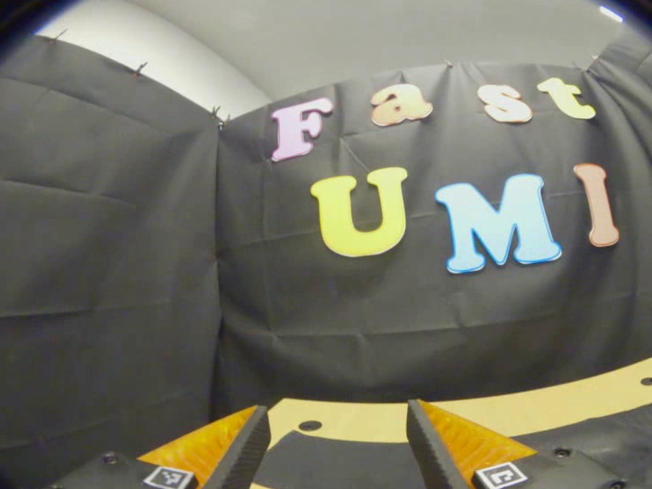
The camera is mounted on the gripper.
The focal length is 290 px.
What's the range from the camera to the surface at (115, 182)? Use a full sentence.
The distance from the camera to the surface at (115, 182) comes out to 0.83 m.
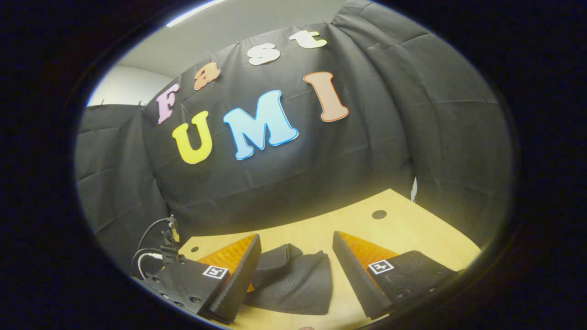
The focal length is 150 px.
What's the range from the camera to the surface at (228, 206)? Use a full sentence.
The distance from the camera to the surface at (228, 206) comes out to 0.74 m.
